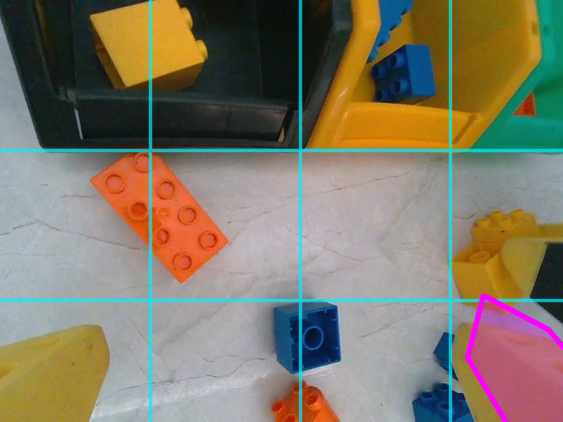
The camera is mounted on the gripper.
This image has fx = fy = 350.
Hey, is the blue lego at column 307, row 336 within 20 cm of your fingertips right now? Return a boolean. true
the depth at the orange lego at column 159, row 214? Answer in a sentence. The orange lego at column 159, row 214 lies at roughly 16.2 cm from the camera.
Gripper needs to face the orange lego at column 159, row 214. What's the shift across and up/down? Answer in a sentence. Depth aside, aligning with the orange lego at column 159, row 214 needs a move of 5.5 cm left and 0.0 cm up.
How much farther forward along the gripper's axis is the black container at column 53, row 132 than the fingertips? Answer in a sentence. Along the gripper's pointing direction, the black container at column 53, row 132 lies ahead of the fingertips by 6.4 cm.
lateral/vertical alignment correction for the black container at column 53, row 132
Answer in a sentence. The end effector points straight at the black container at column 53, row 132 after shifting 8.7 cm left and 4.2 cm up.
